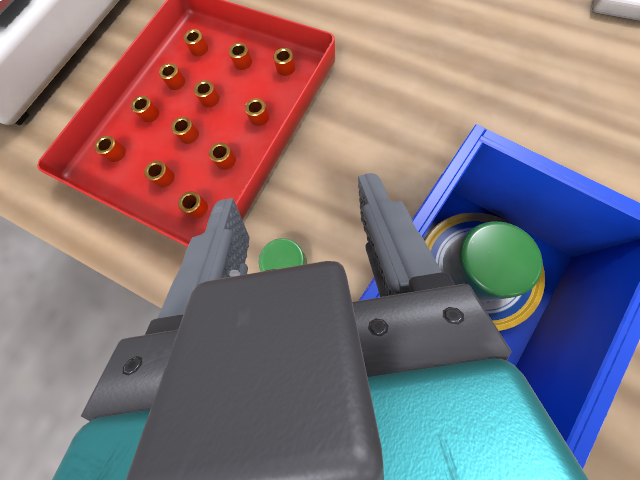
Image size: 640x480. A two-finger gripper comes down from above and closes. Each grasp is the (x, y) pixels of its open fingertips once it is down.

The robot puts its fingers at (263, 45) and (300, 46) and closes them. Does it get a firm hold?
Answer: No

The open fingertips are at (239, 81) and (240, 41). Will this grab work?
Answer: Yes

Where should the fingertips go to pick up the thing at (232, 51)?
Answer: [[225, 67], [258, 54]]

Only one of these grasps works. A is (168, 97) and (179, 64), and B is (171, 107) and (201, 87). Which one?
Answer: A

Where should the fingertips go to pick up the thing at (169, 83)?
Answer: [[160, 90], [190, 71]]

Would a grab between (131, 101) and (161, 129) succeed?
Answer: Yes

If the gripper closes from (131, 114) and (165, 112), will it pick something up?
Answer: Yes

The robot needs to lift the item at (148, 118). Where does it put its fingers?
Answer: [[134, 124], [163, 101]]

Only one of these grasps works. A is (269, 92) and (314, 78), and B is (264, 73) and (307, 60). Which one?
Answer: B

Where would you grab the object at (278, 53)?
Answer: [[267, 70], [303, 62]]

